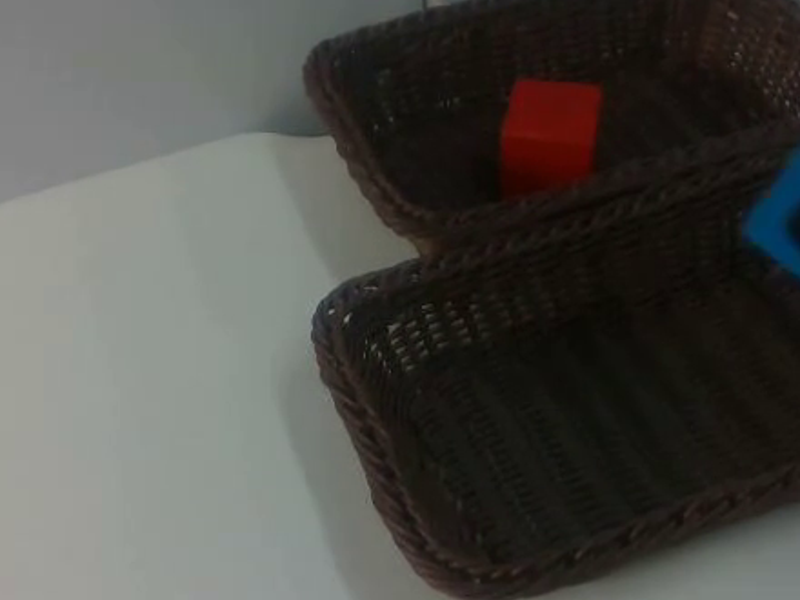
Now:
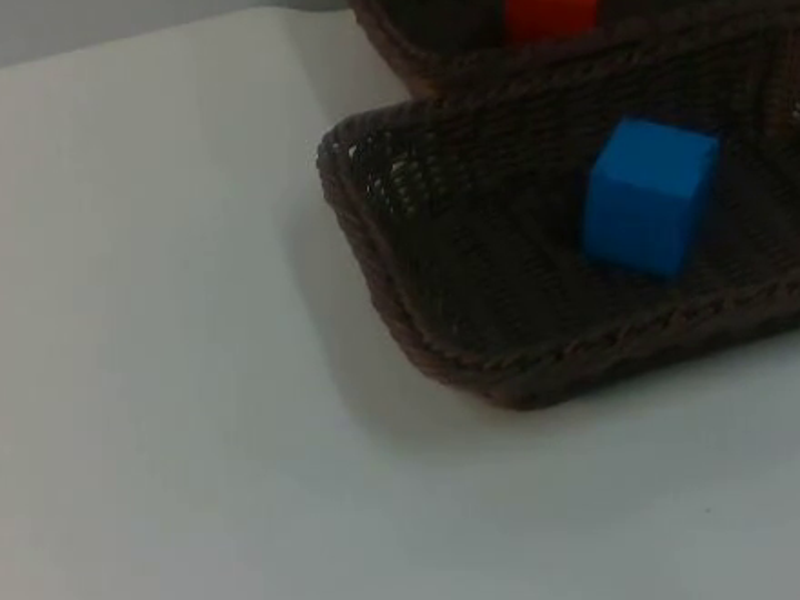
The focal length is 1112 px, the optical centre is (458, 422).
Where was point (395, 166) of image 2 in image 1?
[392, 327]
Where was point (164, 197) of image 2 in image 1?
[155, 353]
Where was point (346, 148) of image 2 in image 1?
[341, 317]
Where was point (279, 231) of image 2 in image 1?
[274, 390]
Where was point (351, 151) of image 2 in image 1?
[347, 320]
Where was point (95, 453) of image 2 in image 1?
out of view
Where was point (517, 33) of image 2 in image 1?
[512, 172]
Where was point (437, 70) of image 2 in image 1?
[432, 228]
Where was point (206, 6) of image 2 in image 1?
[193, 135]
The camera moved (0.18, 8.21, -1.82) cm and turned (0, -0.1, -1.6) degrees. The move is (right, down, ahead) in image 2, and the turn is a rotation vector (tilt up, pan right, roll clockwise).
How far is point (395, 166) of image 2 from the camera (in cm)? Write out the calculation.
Same point in image 1: (392, 327)
Lens distortion: small
Corrected for the turn = (392, 327) rotated by (0, 0.1, 1.6) degrees = (397, 325)
Parallax in y = 325 - 166 = 159 px
Pixels from centre = 325 - 422 = -97 px
Depth = (focal length * move down - pixels from centre * move ahead) / parallax = (1112 * 8.21 - (-97) * (-1.82)) / 159 = (9129.52 - 176.54) / 159 = 8952.98 / 159 = 56.3 cm
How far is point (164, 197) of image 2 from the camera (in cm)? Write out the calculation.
Same point in image 1: (155, 353)
Lens distortion: small
Corrected for the turn = (155, 353) rotated by (0, 0.1, 1.6) degrees = (159, 345)
Parallax in y = 345 - 197 = 148 px
Pixels from centre = 345 - 422 = -77 px
Depth = (focal length * move down - pixels from centre * move ahead) / parallax = (1112 * 8.21 - (-77) * (-1.82)) / 148 = (9129.52 - 140.14) / 148 = 8989.38 / 148 = 60.7 cm
